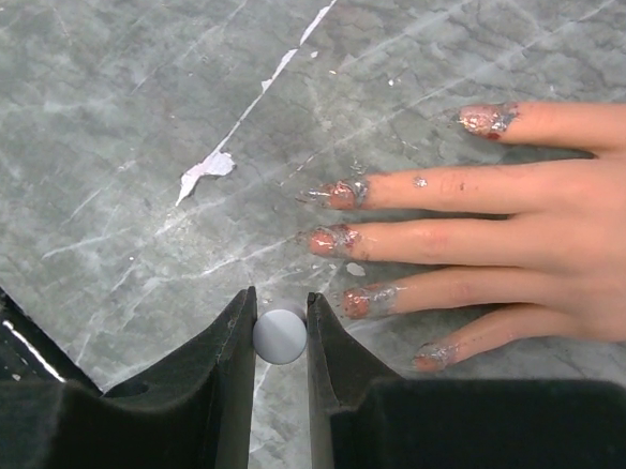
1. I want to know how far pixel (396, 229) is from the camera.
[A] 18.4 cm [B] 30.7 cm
[A] 18.4 cm
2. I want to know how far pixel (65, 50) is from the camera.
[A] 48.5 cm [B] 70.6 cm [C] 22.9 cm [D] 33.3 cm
[C] 22.9 cm
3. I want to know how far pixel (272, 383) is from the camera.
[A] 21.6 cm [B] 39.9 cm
[A] 21.6 cm
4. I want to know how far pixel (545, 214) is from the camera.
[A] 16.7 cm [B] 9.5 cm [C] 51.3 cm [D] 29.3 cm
[A] 16.7 cm
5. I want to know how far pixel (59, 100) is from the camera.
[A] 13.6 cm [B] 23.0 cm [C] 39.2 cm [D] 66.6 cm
[B] 23.0 cm
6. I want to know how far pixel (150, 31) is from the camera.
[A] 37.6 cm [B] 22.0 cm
[B] 22.0 cm
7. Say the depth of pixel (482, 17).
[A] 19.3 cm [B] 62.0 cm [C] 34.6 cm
[A] 19.3 cm
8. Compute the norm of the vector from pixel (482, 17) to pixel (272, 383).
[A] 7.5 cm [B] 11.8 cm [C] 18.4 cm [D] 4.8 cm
[C] 18.4 cm
